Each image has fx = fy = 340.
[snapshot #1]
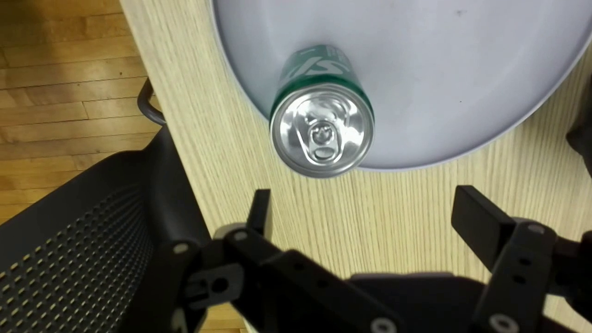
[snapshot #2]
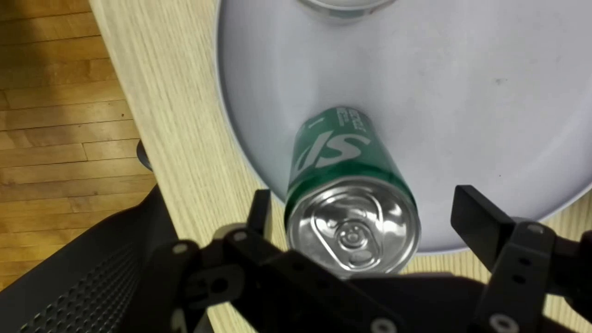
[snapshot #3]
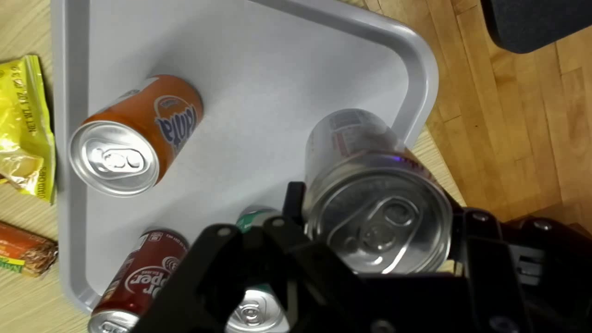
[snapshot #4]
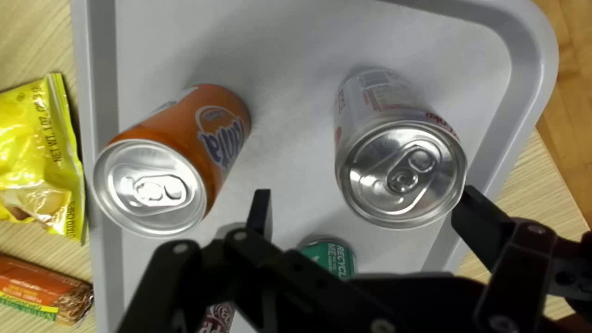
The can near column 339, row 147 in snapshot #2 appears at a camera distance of 16 cm.
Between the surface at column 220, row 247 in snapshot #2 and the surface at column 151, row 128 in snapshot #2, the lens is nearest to the surface at column 220, row 247 in snapshot #2.
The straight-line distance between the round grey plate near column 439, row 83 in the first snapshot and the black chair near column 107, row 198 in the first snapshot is 39 cm.
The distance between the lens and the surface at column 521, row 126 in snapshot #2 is 22 cm.
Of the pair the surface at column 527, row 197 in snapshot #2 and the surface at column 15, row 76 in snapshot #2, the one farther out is the surface at column 15, row 76 in snapshot #2.
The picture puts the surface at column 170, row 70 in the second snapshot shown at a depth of 22 cm.
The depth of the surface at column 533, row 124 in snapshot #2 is 22 cm.
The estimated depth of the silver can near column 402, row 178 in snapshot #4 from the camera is 15 cm.
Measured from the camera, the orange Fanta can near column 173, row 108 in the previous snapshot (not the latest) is 24 cm away.
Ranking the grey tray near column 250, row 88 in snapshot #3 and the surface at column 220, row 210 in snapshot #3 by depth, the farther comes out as the surface at column 220, row 210 in snapshot #3.
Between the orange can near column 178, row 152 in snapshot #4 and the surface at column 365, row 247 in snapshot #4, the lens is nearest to the orange can near column 178, row 152 in snapshot #4.
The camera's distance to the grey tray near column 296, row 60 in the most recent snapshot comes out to 23 cm.
